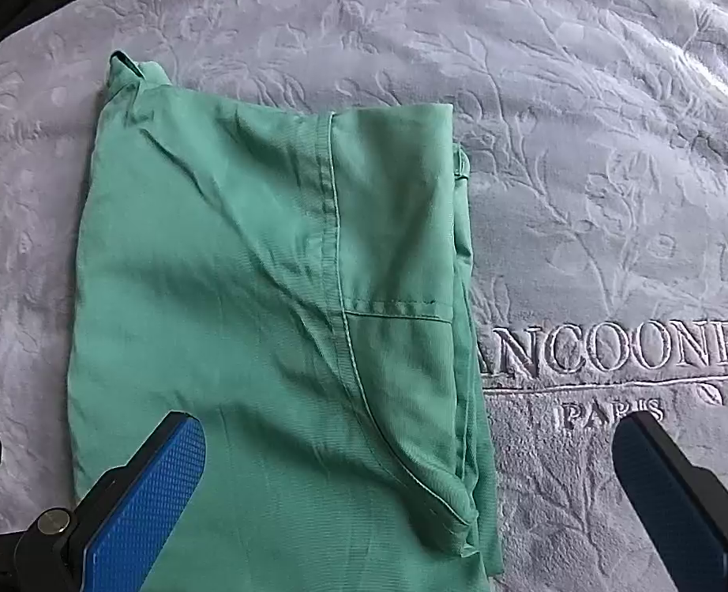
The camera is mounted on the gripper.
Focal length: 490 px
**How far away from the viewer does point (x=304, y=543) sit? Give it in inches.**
8.9 inches

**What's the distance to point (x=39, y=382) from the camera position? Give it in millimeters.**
322 millimeters

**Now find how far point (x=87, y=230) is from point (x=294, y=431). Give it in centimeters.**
18.9 centimeters

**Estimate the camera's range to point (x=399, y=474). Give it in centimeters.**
21.8 centimeters

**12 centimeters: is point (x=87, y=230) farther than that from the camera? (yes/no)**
yes

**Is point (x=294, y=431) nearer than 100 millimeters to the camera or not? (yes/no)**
no

